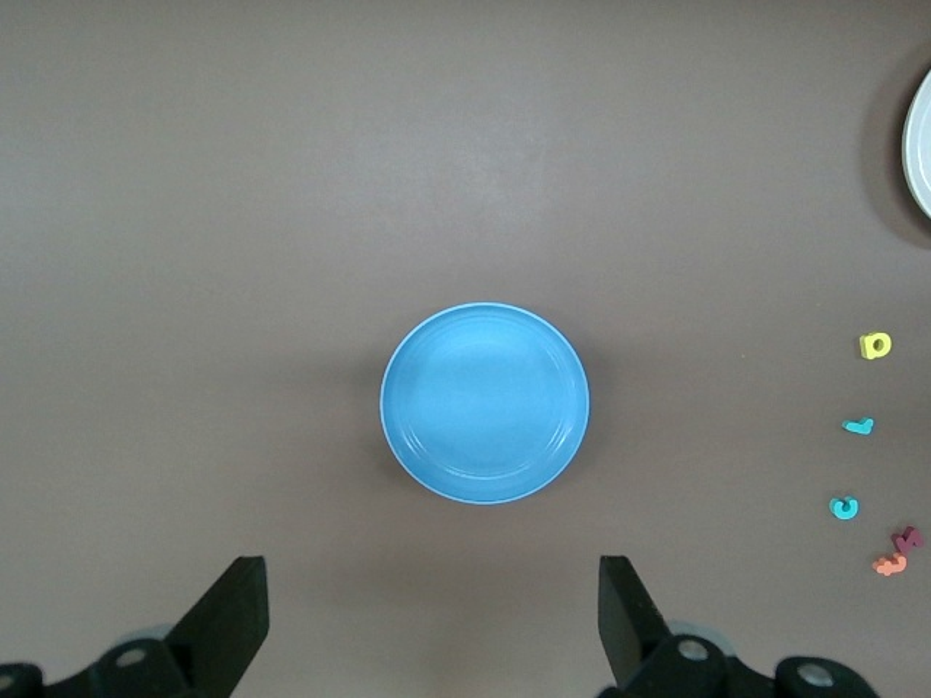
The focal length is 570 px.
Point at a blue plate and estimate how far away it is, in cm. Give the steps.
Location: (483, 386)
Edge pixels: (381, 403), (588, 403)
Size in pixels = 588 − 381 = 207 px
True size ≈ 19.6 cm
Distance = focal length × true size ÷ size in pixels = 570 × 19.6 ÷ 207 = 54.0 cm
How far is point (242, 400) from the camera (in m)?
0.555
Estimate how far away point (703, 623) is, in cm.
59.7
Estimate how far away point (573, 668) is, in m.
0.605
